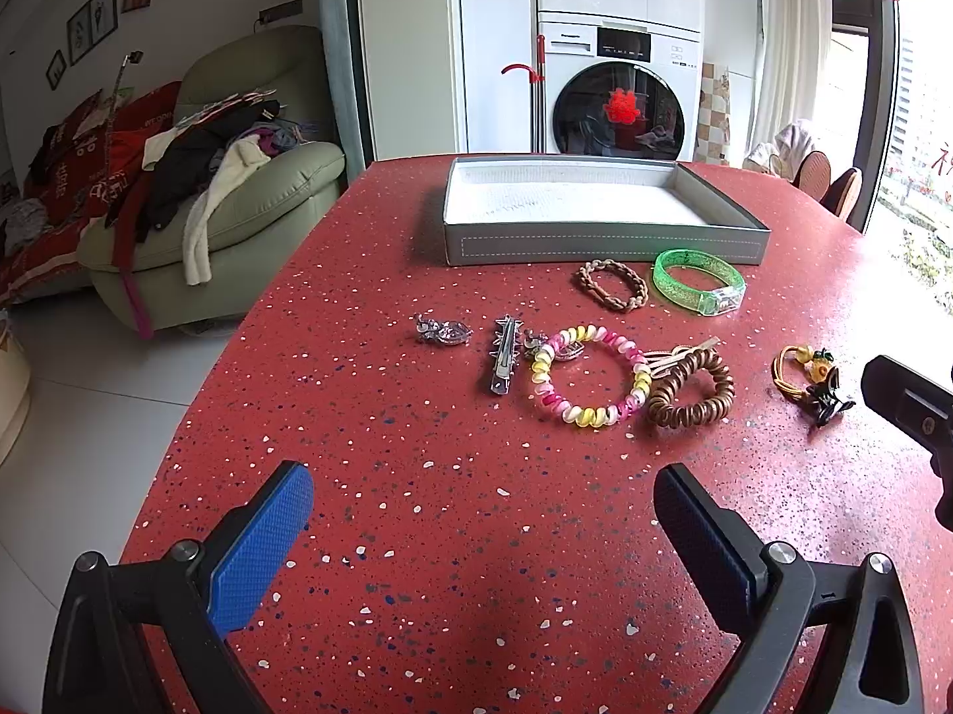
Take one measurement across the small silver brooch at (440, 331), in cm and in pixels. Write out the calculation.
Real size ≈ 3.3 cm
Edge pixels: (416, 327), (469, 337)
Size in the image = √((469 − 416)² + (337 − 327)²) = 54 px
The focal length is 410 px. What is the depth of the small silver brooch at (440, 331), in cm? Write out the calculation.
Depth = focal length × real size ÷ size in the image = 410 × 3.3 ÷ 54 = 25.1 cm
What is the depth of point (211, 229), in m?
0.86
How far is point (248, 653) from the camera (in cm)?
10.5
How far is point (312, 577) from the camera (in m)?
0.13
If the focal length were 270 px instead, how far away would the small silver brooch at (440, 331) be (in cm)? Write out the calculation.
Depth = focal length × real size ÷ size in the image = 270 × 3.3 ÷ 54 = 16.5 cm
